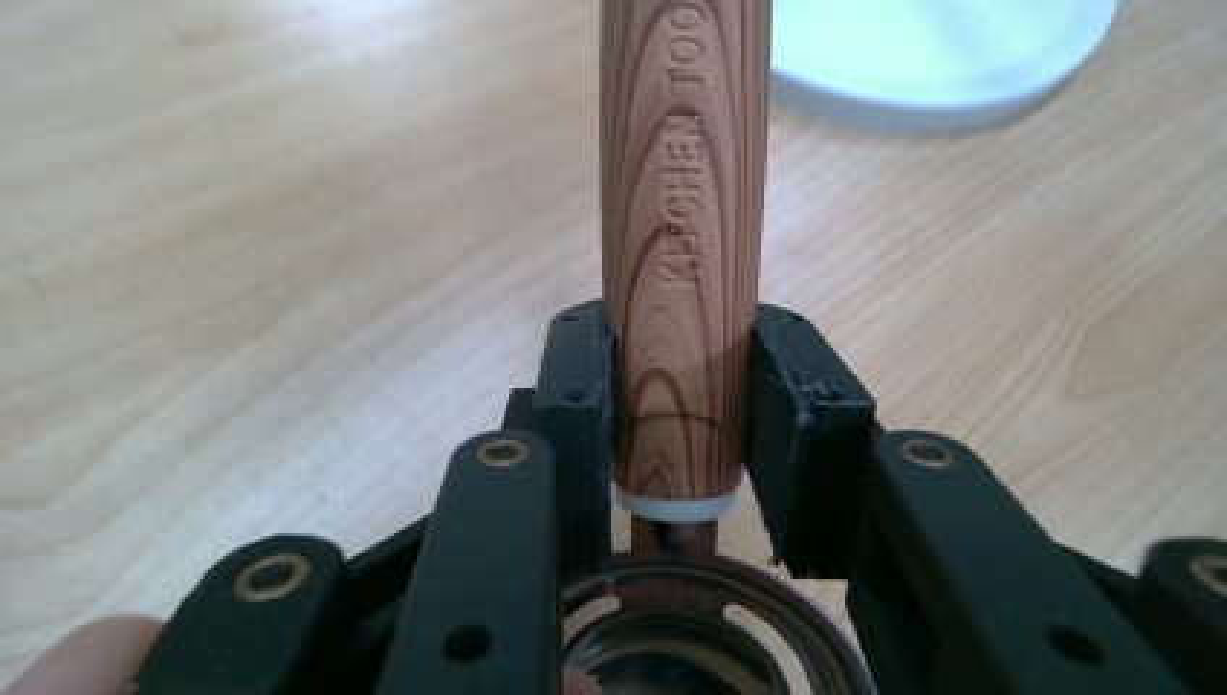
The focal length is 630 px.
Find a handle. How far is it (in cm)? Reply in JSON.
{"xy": [684, 47], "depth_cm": 8.6}
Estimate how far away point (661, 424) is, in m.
0.097
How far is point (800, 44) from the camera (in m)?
0.198
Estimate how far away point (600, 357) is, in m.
0.092
